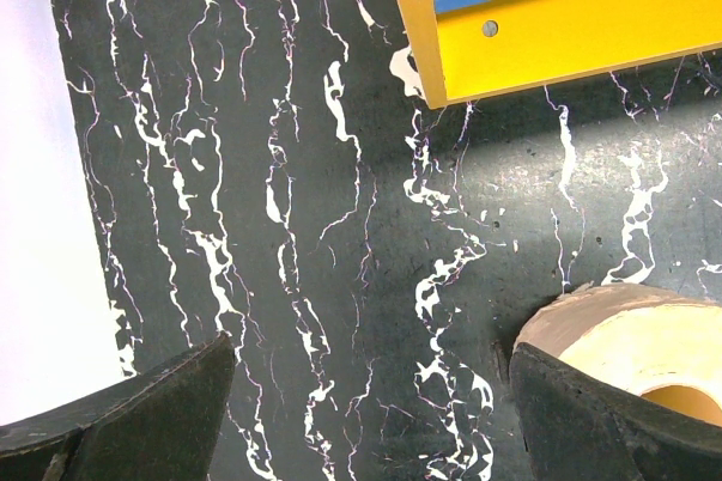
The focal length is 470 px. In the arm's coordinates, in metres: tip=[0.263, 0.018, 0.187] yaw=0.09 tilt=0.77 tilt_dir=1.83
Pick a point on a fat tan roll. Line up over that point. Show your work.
Fat tan roll: pixel (690, 355)
Where the gripper would land: (416, 289)
Error right in the picture ~ 0.124 m
Error up in the picture ~ -0.013 m
Picture right, in the arm's axes = (cos(yaw), sin(yaw)) = (cos(0.09), sin(0.09)) = (0.996, 0.090)
Picture up, in the arm's axes = (-sin(yaw), cos(yaw)) = (-0.090, 0.996)
Move = error right * picture right + error up * picture up = 0.124 * (0.996, 0.090) + (-0.013) * (-0.090, 0.996) = (0.125, -0.002) m
New position = tip + move = (0.263, 0.018) + (0.125, -0.002) = (0.388, 0.016) m
Distance to move = sqrt(0.125**2 + (-0.002)**2) = 0.125 m
Lined up before the move (within 0.02 m)? 0.125 >= 0.02, so no
